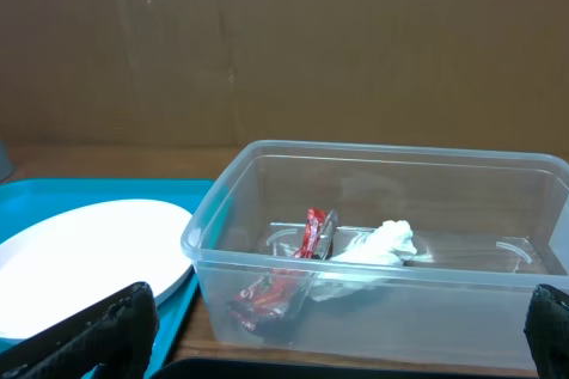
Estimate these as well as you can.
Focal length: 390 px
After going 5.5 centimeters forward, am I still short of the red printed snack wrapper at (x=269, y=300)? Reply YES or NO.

YES

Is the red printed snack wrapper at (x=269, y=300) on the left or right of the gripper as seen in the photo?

left

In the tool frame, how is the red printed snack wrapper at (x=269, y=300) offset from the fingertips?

left by 5.0 centimeters, down by 12.9 centimeters, forward by 13.3 centimeters

